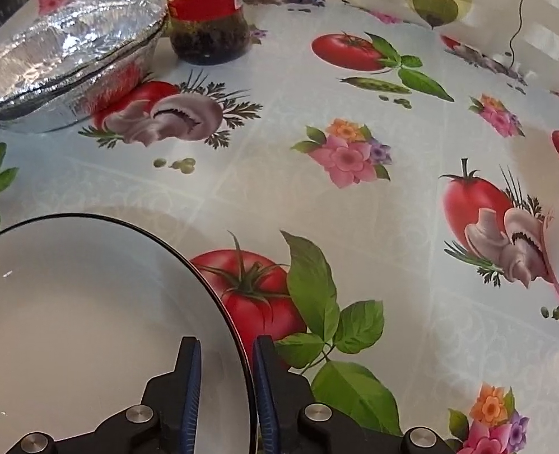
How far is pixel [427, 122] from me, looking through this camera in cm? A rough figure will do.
23 cm
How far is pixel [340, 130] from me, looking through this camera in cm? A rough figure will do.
22 cm
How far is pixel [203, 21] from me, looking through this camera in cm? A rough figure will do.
22 cm
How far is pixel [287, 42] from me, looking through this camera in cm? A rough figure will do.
28 cm
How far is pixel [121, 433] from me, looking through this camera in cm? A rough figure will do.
6 cm
